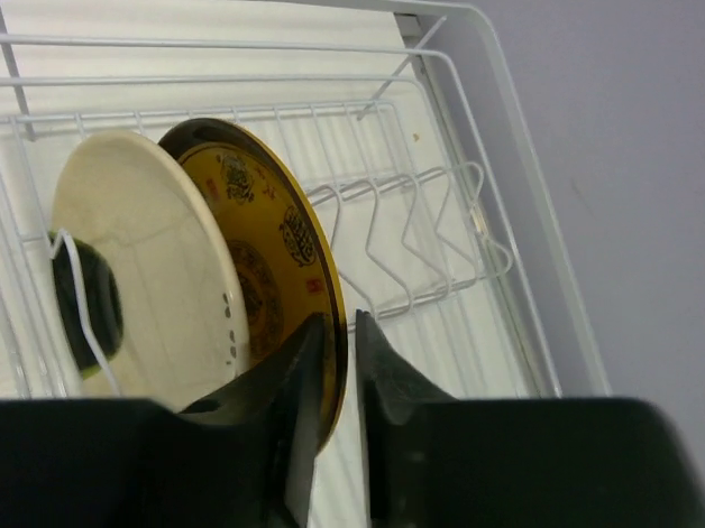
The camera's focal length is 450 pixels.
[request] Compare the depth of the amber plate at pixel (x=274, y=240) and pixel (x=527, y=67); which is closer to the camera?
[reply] Pretty sure it's the amber plate at pixel (x=274, y=240).
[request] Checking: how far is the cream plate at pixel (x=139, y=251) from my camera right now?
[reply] The cream plate at pixel (x=139, y=251) sits about 7.8 inches away.
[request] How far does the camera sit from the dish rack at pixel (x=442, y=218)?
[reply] It's roughly 16.0 inches from the lens.
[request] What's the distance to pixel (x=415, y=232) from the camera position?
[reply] 15.2 inches from the camera.
